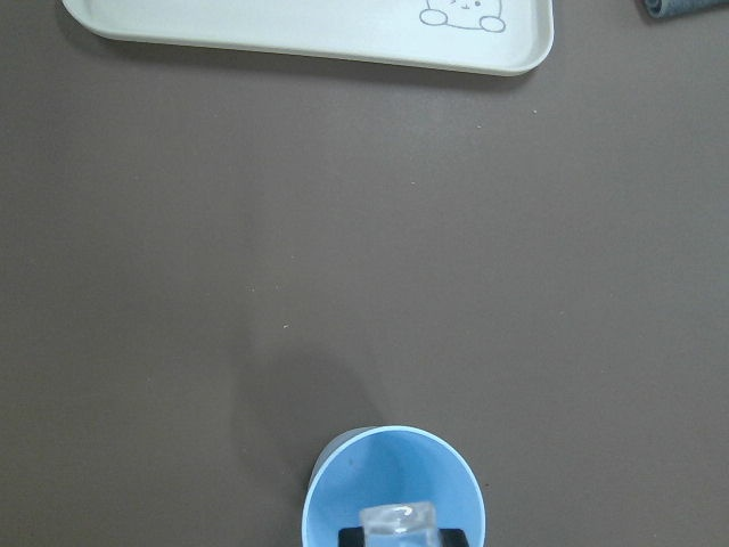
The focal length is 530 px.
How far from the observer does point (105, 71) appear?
30.8cm

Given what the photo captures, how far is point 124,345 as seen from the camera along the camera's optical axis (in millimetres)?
285

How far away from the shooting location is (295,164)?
31.8cm

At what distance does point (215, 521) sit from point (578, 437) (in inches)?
8.40

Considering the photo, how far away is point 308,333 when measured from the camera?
0.993 ft

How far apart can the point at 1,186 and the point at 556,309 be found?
32.8 centimetres

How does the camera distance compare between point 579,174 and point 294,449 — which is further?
point 579,174

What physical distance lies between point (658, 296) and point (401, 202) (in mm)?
180

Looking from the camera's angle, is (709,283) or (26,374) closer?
(26,374)

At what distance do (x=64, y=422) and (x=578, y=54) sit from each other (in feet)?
1.28

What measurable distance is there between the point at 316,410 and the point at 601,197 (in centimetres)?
22.9

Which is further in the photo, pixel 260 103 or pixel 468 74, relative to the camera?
pixel 468 74

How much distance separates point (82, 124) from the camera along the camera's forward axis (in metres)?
0.30

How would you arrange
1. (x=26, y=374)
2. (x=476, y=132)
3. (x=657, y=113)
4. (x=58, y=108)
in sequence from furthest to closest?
(x=657, y=113) > (x=476, y=132) > (x=58, y=108) > (x=26, y=374)

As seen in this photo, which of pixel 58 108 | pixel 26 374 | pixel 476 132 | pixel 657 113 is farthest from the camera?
pixel 657 113

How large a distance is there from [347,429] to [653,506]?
0.635ft

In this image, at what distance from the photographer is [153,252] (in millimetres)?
296

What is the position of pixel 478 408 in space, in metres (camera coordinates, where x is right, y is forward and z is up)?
(0.067, 0.312, -0.078)

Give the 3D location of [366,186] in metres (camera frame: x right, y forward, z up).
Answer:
(0.001, 0.323, 0.055)

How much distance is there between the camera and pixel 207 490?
281 millimetres

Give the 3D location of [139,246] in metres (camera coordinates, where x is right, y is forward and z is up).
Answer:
(-0.126, 0.295, 0.017)

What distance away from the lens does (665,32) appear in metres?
0.38

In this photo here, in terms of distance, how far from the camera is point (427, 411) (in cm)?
30.7
